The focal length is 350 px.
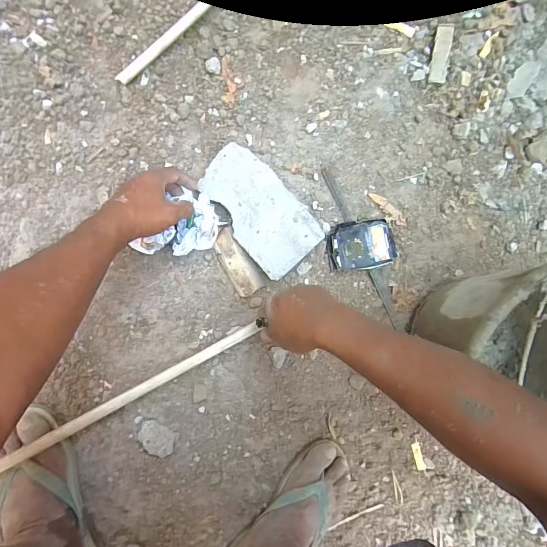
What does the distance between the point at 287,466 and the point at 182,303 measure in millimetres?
318

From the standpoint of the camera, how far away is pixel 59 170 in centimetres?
53.0

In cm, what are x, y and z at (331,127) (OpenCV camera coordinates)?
(10.0, -25.0, 60.3)

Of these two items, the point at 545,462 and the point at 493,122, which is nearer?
the point at 545,462

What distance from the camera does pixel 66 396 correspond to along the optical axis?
20.58 inches

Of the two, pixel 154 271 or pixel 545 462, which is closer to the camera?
pixel 545 462

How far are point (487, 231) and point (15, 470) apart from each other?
0.830 meters

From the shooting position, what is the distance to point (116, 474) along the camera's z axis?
52.9cm

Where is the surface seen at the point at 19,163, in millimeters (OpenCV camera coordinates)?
(-376, -163, 520)

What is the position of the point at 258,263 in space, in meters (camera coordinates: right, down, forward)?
(-0.024, -0.016, 0.549)

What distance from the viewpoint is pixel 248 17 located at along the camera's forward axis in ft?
1.948

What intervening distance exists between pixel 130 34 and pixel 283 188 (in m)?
0.348

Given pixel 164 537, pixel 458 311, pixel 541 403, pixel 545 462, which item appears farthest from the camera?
pixel 164 537

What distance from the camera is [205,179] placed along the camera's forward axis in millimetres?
543

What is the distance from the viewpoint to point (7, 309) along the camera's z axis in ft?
0.856

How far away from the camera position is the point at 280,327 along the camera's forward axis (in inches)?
16.67

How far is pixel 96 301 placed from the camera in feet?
1.749

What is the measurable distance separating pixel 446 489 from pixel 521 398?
0.473 metres

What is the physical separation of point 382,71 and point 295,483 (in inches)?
28.11

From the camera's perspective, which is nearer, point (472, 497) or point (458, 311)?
point (458, 311)

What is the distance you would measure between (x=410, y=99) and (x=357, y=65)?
0.374 ft

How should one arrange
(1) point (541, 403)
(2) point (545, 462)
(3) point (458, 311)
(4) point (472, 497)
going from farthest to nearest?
(4) point (472, 497) > (3) point (458, 311) > (1) point (541, 403) > (2) point (545, 462)

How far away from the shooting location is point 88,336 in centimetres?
53.5
